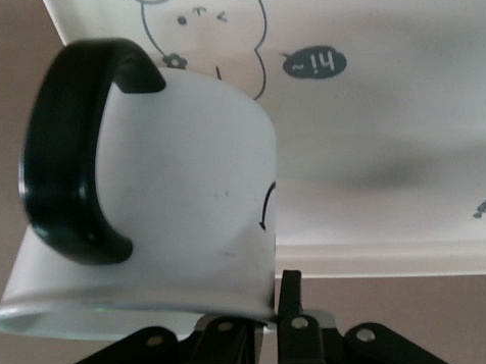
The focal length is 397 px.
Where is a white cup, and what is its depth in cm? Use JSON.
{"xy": [183, 191], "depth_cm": 12.6}
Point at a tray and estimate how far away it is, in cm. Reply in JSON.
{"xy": [428, 17], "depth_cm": 16.1}
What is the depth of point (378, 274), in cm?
24.4
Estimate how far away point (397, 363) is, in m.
0.096
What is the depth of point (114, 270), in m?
0.110
